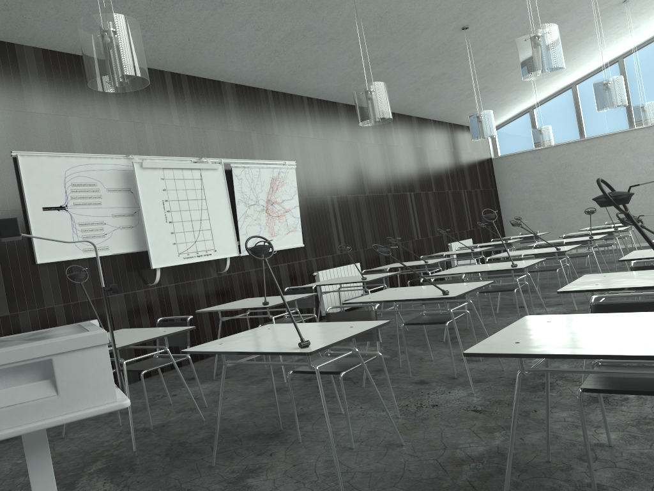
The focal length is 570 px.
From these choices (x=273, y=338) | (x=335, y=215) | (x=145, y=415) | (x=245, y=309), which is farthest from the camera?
(x=335, y=215)

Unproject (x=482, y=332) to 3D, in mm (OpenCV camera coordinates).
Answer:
(1537, 855, 5597)

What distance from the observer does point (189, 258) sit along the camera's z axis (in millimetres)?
5988

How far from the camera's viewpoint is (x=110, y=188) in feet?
18.3

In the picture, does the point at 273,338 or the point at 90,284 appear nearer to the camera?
the point at 273,338

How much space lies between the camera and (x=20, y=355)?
1.85 m

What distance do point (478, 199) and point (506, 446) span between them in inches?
422

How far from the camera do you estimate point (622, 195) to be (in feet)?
5.59

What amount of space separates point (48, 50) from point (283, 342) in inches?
166

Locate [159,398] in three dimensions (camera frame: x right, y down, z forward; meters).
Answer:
(-1.41, 1.29, 4.79)

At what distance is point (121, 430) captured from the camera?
13.2 feet

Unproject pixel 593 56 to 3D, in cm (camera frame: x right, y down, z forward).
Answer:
(553, -392, 1175)

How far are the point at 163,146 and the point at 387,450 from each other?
4.43 m

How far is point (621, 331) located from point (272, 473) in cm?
180

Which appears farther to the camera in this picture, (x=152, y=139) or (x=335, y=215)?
(x=335, y=215)

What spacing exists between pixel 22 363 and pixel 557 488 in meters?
2.09

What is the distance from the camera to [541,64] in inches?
183

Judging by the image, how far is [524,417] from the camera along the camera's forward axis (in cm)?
315

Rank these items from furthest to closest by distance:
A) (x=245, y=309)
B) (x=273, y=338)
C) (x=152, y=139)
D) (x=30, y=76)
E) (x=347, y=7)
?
(x=347, y=7) > (x=152, y=139) > (x=30, y=76) > (x=245, y=309) > (x=273, y=338)

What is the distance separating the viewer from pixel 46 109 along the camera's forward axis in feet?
17.2

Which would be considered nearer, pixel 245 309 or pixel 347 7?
pixel 245 309

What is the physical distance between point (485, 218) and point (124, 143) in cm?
367

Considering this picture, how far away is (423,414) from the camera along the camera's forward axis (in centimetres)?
343
